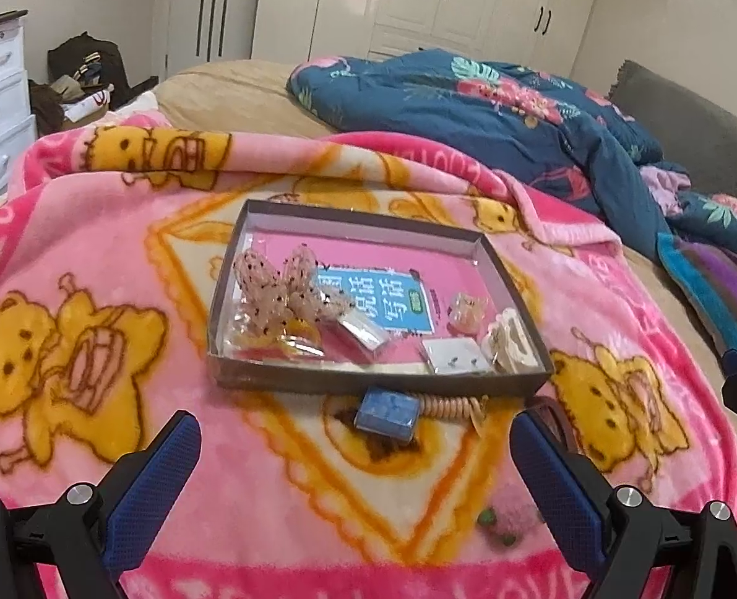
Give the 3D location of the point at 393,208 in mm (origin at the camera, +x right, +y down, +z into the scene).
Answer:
(36, -131, 541)

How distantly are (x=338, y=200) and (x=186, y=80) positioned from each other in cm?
92.2

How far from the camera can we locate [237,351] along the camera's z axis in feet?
0.96

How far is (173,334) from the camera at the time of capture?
11.74 inches

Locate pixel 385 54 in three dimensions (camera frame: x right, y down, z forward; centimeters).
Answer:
(13.6, -170.2, 225.0)

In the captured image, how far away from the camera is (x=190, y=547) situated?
7.00 inches

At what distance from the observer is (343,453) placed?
0.26 metres

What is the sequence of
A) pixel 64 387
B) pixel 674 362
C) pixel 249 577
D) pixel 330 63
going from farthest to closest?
pixel 330 63
pixel 674 362
pixel 64 387
pixel 249 577

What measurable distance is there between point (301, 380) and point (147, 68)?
348.3cm

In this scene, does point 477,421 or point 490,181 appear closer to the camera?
point 477,421

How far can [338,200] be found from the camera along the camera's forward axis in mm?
525

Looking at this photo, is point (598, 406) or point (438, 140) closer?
point (598, 406)

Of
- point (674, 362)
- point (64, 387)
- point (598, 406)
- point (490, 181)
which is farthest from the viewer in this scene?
point (490, 181)

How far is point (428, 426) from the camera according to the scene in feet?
0.95

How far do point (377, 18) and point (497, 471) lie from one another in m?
2.71

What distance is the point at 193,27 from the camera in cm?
232.0

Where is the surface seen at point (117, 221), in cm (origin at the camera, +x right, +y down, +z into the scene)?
(-29.9, -9.6, 37.8)

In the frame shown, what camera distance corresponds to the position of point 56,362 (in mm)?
234

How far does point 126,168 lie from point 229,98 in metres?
0.61

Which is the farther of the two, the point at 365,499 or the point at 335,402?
the point at 335,402

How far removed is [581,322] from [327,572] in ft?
1.38

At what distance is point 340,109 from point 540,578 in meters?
0.84

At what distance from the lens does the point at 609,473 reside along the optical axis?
0.28 metres
